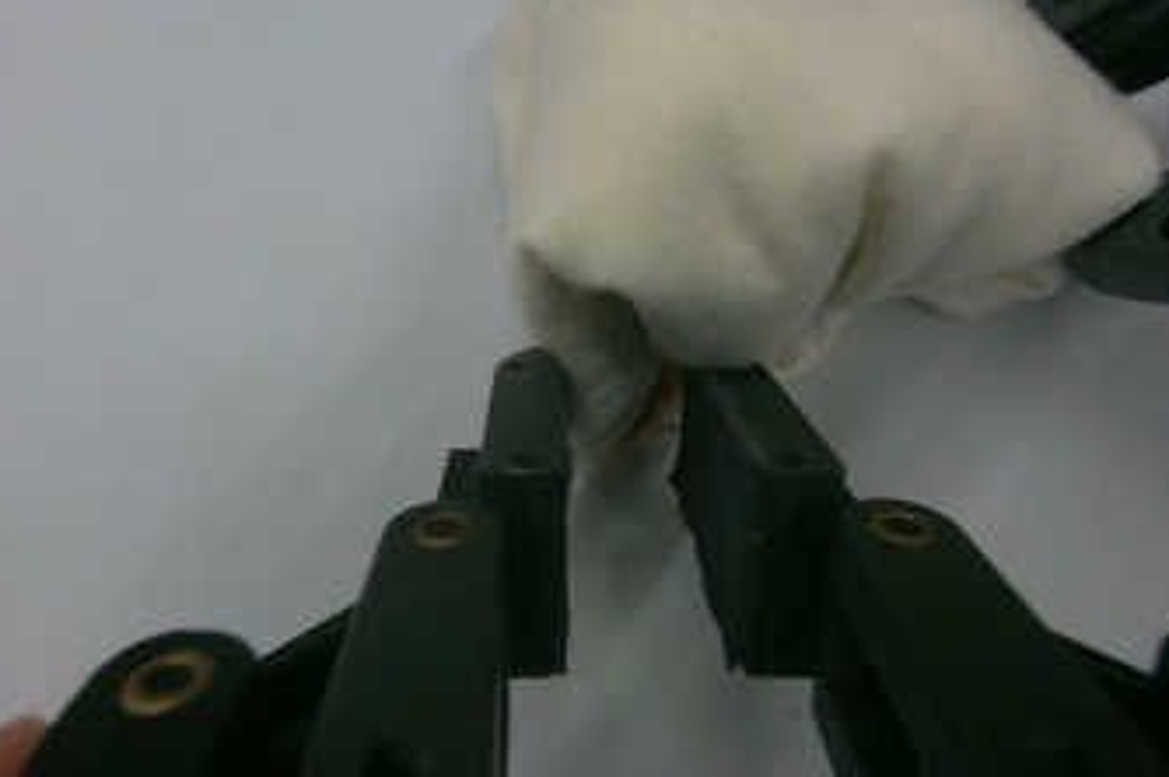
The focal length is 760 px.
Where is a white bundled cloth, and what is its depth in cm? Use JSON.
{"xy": [813, 138], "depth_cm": 7.1}
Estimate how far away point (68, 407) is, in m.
0.14
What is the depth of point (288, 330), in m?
0.14
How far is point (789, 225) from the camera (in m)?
0.07
